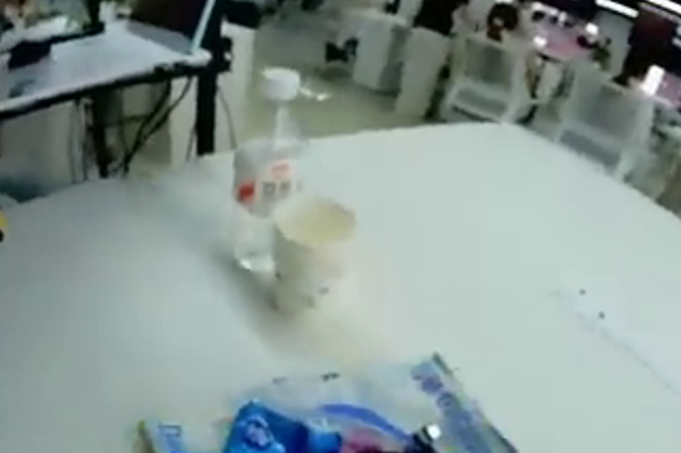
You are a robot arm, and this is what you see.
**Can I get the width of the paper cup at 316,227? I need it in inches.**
roughly 2.3 in

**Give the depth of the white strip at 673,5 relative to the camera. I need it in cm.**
Around 307.9 cm.

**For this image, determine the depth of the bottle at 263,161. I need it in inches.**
13.3 in, roughly.

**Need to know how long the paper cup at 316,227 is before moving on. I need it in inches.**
Around 3.4 in, longest side.

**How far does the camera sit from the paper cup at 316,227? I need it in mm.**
It's roughly 331 mm from the lens.

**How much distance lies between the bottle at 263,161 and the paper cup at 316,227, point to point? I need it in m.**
0.070 m or so.

